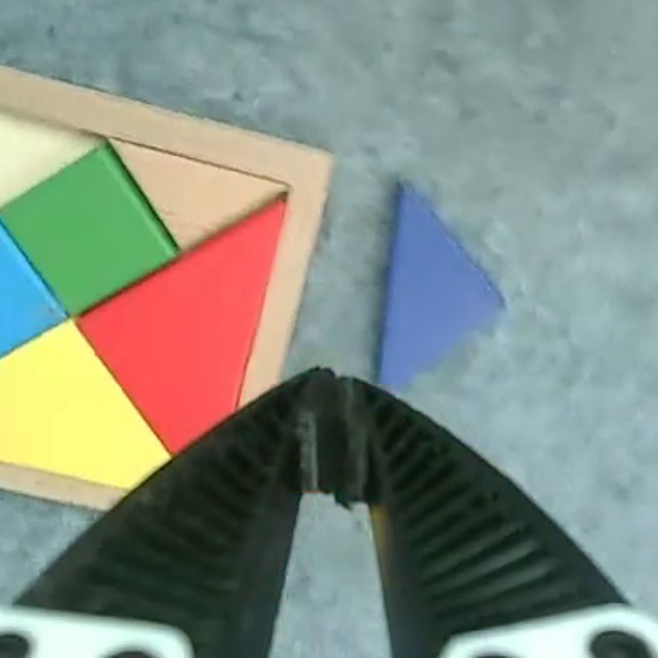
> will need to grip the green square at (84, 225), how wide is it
From the image, the width of the green square at (84, 225) is estimated at 1.4 in.
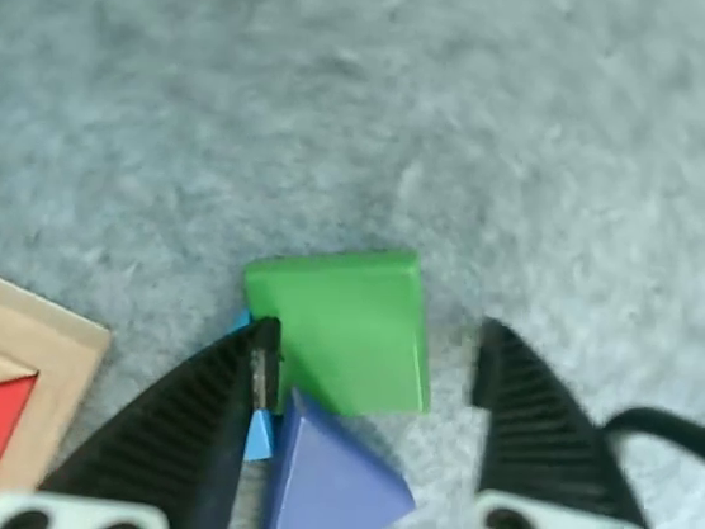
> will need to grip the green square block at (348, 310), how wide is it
From the image, the width of the green square block at (348, 310) is estimated at 1.1 in.
